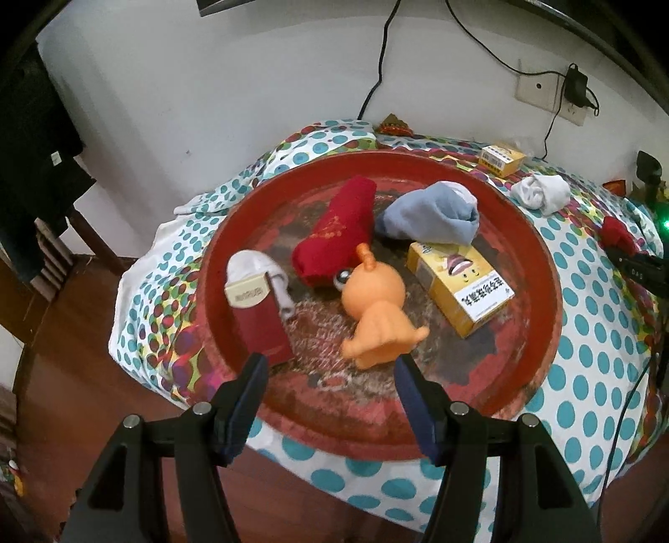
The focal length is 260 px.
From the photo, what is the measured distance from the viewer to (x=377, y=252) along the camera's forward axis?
0.788ft

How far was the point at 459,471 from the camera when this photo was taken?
0.047 meters

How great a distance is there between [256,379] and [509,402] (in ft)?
0.465

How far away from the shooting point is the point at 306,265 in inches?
7.67

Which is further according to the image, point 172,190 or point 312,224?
point 172,190

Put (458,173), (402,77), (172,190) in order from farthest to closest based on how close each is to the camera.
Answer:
(172,190) → (402,77) → (458,173)

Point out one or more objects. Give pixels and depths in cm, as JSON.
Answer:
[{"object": "round red tray", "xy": [540, 301], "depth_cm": 17.1}]

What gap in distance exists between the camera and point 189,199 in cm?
67.3

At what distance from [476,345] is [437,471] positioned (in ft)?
0.331

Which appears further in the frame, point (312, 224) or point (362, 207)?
point (312, 224)

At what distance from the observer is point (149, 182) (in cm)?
62.9

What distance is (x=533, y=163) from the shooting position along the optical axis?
1.039 feet

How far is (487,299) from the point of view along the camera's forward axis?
16.5 centimetres

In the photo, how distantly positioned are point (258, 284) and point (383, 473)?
0.151 m

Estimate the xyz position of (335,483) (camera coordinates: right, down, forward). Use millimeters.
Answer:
(4, 135, 140)

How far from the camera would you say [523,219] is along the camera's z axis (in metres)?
0.203

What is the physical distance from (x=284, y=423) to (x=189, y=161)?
0.690 metres

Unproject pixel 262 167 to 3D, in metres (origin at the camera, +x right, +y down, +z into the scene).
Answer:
(-0.122, -0.218, 0.414)
